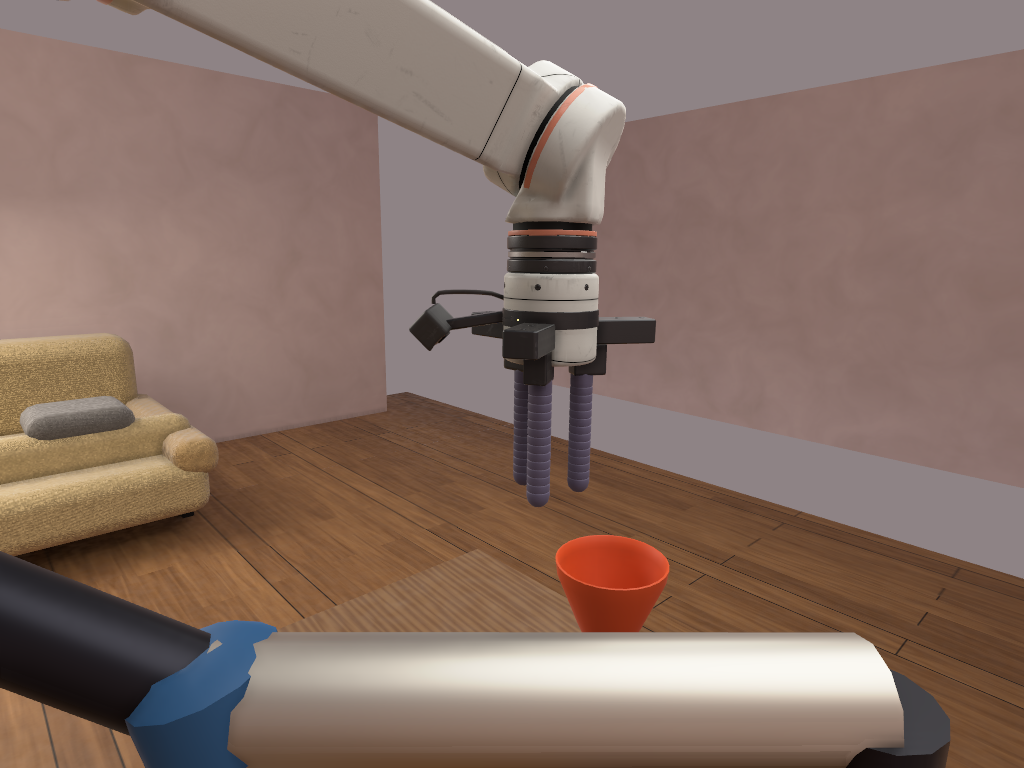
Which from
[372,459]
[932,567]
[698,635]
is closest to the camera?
[698,635]

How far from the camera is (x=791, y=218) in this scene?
4826 mm

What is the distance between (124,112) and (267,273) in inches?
53.40

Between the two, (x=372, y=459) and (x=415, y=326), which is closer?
(x=415, y=326)

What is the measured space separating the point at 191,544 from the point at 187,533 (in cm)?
14.9

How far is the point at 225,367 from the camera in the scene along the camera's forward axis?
469.2cm

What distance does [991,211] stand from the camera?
3913 millimetres

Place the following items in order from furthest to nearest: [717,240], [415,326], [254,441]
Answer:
[717,240] > [254,441] > [415,326]

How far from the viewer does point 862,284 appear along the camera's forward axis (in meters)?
4.52

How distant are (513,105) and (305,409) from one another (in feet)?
16.95

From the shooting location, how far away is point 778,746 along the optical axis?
21.4 cm

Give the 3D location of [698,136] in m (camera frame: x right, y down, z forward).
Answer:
(1.619, -2.148, 5.308)

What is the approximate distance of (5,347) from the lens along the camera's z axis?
3.46 metres

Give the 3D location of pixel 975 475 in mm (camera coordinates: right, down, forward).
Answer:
(3154, 623, 4161)

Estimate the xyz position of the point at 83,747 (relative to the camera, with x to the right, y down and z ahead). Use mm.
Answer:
(-1275, 1082, 1820)

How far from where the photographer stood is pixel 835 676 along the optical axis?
0.725ft

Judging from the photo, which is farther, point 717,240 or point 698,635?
point 717,240

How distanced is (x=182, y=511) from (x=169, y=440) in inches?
14.65

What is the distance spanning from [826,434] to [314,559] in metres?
3.96

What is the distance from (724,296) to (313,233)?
11.545 ft

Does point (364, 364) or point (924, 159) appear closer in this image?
point (924, 159)

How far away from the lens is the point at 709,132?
5230mm

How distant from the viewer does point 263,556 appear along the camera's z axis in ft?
9.76
